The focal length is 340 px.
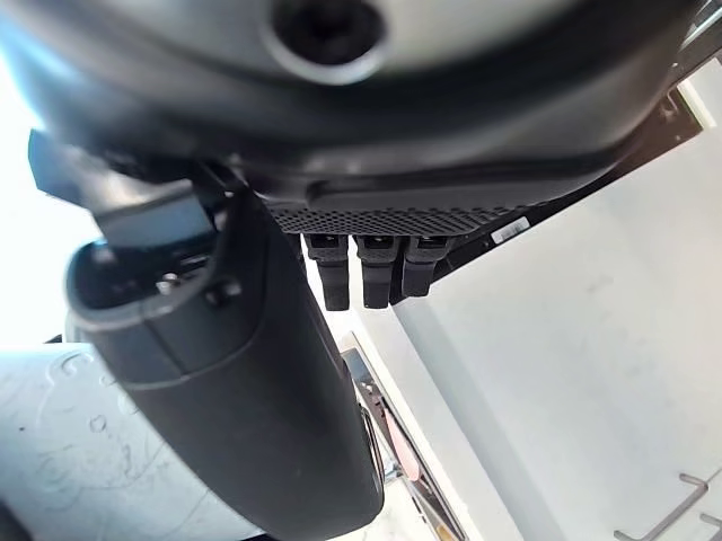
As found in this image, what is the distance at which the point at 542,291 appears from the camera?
1.379 ft

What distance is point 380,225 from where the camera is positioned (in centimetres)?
8.7

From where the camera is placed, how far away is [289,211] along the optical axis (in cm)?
7.8

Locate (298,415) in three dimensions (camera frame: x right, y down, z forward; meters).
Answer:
(-0.012, 0.026, 0.067)

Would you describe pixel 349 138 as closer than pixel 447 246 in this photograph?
Yes

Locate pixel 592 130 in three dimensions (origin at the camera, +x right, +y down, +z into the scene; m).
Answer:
(0.036, -0.023, 0.052)

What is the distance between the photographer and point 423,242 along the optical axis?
0.133 meters

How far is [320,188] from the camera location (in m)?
0.061

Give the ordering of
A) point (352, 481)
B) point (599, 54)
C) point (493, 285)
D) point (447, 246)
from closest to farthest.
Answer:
point (599, 54), point (352, 481), point (447, 246), point (493, 285)

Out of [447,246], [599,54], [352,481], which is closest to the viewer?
[599,54]

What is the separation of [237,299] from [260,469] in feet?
0.123

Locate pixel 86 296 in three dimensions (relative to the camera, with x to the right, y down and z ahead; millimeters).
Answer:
(-40, 2, 51)

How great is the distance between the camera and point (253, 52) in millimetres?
41

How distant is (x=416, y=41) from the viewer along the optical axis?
0.042 metres

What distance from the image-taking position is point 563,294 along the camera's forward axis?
424mm

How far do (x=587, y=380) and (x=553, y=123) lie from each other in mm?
456

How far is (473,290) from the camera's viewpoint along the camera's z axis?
40.3 centimetres

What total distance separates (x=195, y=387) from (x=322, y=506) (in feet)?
0.167

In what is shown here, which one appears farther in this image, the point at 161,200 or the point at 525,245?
the point at 525,245

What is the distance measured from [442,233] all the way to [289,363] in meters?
0.058

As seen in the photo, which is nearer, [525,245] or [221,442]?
[221,442]
